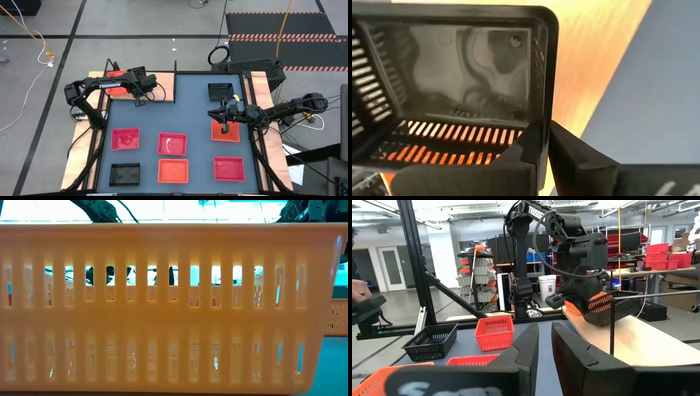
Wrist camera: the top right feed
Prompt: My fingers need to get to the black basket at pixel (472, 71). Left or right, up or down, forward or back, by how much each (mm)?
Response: left: 55 / up: 28 / forward: 46

